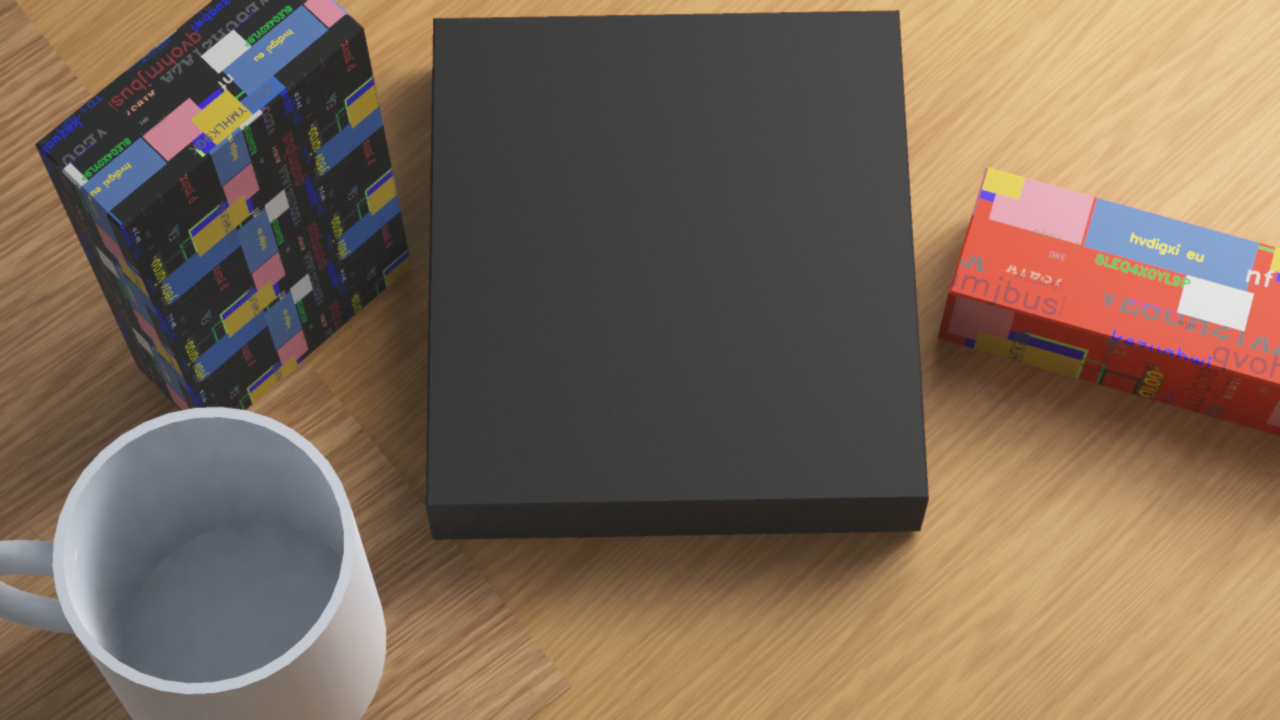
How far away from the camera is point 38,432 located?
0.88 m

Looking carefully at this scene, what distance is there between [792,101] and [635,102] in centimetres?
5.1

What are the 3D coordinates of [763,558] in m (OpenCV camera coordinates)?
(0.039, 0.062, 0.861)

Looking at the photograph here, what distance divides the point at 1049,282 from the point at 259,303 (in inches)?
9.65

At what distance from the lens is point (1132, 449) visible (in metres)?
0.87

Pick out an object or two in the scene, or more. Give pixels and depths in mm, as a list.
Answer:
- box [235, 195]: 766 mm

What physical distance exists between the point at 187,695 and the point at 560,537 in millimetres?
155

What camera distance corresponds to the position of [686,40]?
2.938 feet

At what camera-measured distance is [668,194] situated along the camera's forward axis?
874 millimetres

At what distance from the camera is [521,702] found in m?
0.84

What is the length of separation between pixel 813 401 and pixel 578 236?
0.09m

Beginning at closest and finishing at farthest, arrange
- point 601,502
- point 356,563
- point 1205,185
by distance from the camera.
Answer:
point 356,563, point 601,502, point 1205,185

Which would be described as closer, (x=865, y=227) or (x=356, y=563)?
(x=356, y=563)

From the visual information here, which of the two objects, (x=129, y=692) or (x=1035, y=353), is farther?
(x=1035, y=353)

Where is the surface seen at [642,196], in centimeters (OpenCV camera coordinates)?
(0.1, -5.2, 87.4)

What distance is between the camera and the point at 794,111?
34.85 inches

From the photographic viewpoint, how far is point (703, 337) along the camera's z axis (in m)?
0.85

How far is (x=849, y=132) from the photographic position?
2.894 ft
